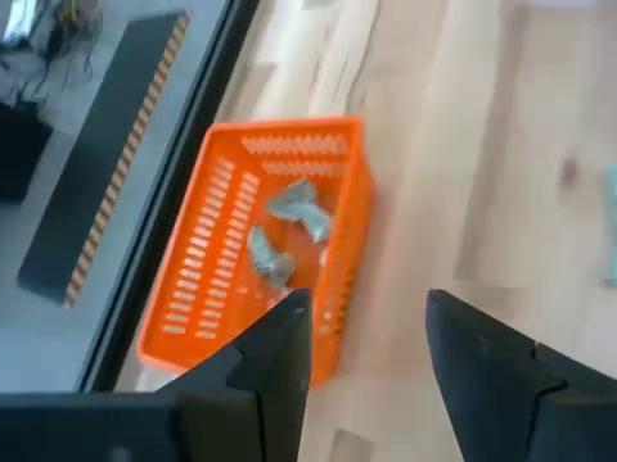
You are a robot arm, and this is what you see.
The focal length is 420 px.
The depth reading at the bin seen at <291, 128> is 244 millimetres.
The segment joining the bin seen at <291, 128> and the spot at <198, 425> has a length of 219 millimetres.
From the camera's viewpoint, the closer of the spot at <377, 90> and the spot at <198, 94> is the spot at <377, 90>.
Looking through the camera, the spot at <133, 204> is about 1747 millimetres away.
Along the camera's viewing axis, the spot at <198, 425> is 38 millimetres out.
